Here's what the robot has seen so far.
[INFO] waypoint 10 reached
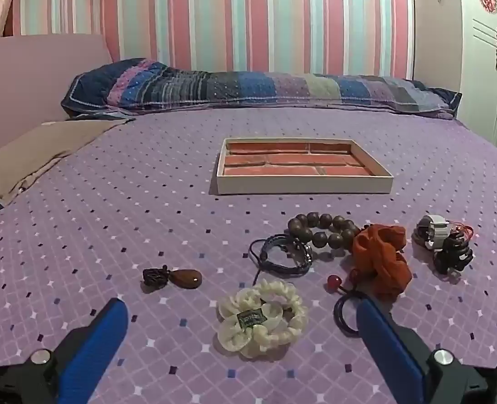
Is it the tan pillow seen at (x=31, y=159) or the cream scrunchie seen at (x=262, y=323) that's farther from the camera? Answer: tan pillow
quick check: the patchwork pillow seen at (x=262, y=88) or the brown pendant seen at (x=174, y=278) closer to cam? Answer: brown pendant
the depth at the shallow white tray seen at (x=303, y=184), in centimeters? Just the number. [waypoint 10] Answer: 48.1
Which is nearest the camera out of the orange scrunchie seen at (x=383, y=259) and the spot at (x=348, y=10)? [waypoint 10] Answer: orange scrunchie seen at (x=383, y=259)
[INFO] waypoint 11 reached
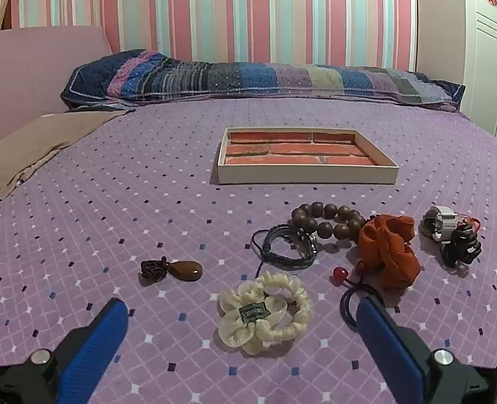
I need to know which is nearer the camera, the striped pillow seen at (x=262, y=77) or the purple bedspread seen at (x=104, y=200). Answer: purple bedspread
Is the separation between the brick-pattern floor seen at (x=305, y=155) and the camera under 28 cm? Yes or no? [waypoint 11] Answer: no
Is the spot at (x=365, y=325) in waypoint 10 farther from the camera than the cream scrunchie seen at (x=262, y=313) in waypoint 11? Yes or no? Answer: no
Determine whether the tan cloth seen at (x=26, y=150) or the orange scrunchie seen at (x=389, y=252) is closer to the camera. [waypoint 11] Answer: orange scrunchie
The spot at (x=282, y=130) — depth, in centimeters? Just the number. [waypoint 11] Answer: 66.9
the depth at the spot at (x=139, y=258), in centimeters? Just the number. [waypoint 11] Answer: 30.7
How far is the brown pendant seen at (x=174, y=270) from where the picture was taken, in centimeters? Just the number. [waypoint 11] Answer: 28.5
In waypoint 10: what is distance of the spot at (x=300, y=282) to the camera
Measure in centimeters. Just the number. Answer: 29.6
